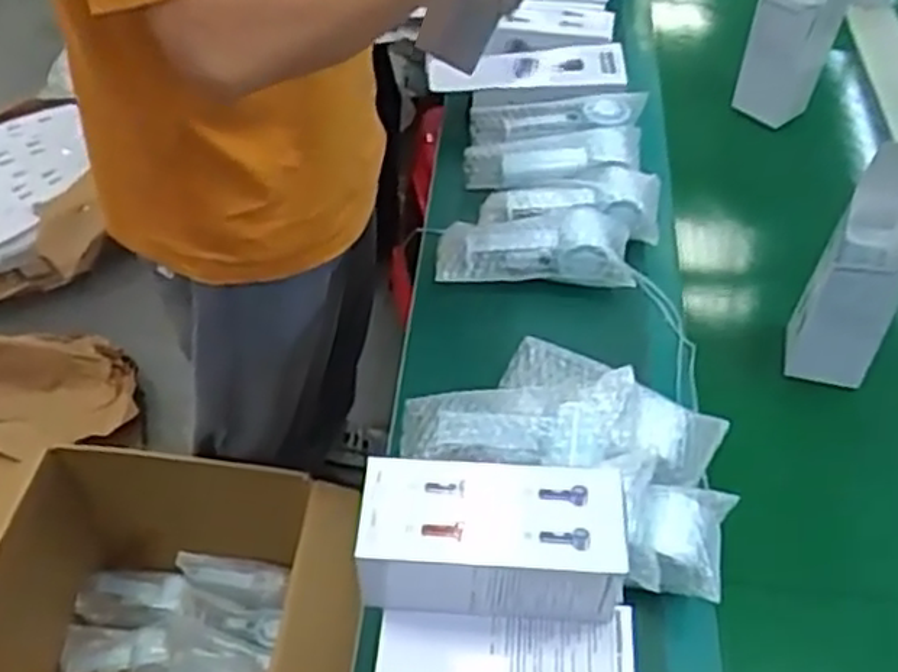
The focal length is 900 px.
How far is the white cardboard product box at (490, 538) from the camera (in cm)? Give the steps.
Endpoints: (356, 533), (626, 547)
Actual size ≈ 17.4 cm
Size in pixels = √((626 - 356)² + (547 - 533)²) = 270 px
Depth = focal length · actual size / size in pixels = 900 · 17.4 / 270 = 58.0 cm
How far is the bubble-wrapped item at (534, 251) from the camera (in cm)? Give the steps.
Endpoints: (438, 243), (625, 248)
Actual size ≈ 20.7 cm
Size in pixels = √((625 - 438)² + (248 - 243)²) = 187 px
Depth = focal length · actual size / size in pixels = 900 · 20.7 / 187 = 99.6 cm
